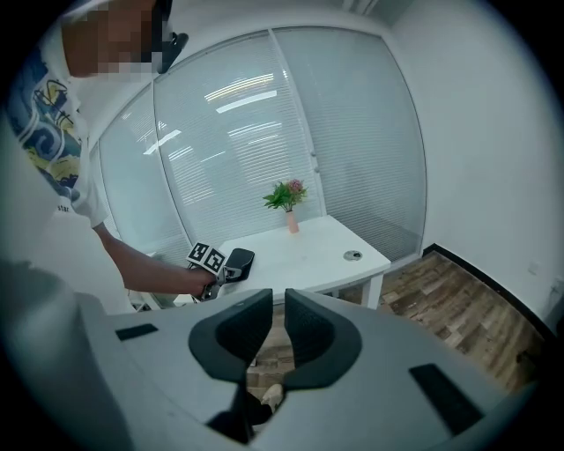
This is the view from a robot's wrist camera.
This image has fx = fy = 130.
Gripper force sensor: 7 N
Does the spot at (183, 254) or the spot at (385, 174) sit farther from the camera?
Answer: Of the spot at (183, 254) and the spot at (385, 174), the one farther from the camera is the spot at (183, 254).
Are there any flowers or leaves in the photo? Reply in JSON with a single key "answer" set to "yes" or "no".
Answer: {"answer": "yes"}
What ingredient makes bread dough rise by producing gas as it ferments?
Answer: Yeast
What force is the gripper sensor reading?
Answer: The gripper force sensor reads 7 N.
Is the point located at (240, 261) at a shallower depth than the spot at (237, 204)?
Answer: Yep
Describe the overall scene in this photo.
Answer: A white table stands in a room with a wood-look floor, in front of large glass panels with blinds. A person on the left is holding a device with a black-and-white square marker on it. The camera's own dark gripper jaws show at the bottom of the view.
